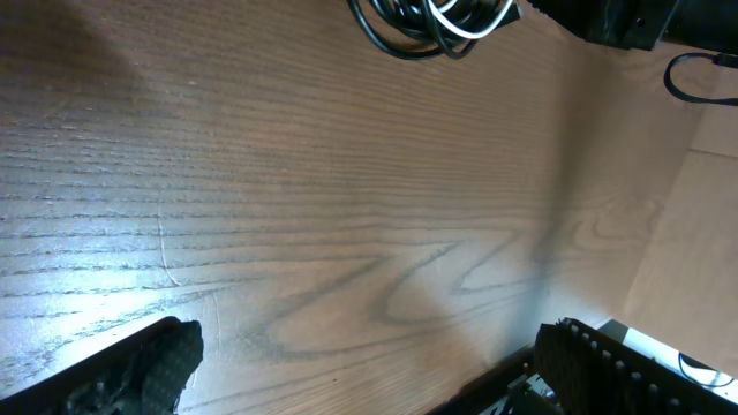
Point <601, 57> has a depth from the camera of 37.6 cm.
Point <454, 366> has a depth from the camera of 39.8 cm.
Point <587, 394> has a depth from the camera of 8.3 cm.
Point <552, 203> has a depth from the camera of 42.0 cm.
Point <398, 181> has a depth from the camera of 24.7 cm.
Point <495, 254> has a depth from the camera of 37.0 cm.
